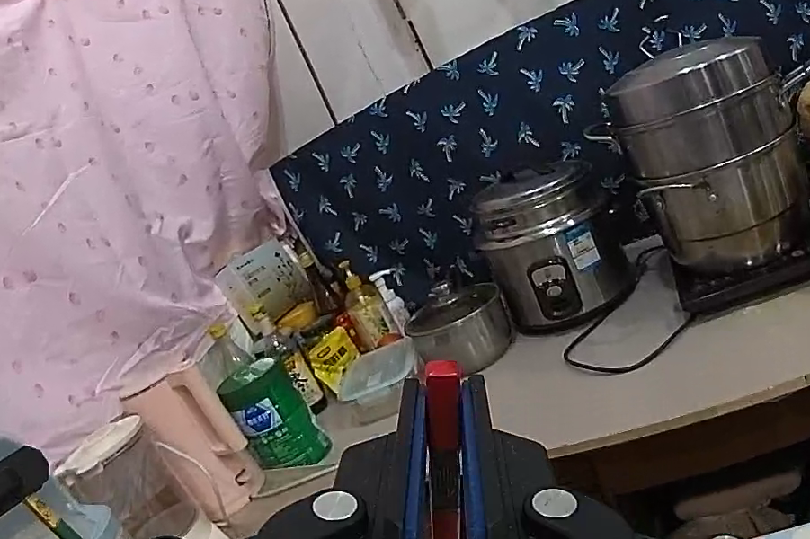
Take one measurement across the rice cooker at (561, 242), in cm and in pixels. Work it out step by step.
Real size ≈ 23.2 cm
Edges: (489, 265), (615, 226)
Size in the image = √((615 - 489)² + (265 - 226)²) = 132 px
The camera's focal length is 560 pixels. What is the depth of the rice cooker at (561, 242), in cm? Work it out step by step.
Distance = focal length × real size / size in the image = 560 × 23.2 / 132 = 98.4 cm
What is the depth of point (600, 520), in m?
0.073
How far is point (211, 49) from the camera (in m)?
1.143
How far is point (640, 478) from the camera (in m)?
0.755
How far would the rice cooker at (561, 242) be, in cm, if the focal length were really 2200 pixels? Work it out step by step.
Distance = focal length × real size / size in the image = 2200 × 23.2 / 132 = 386.7 cm
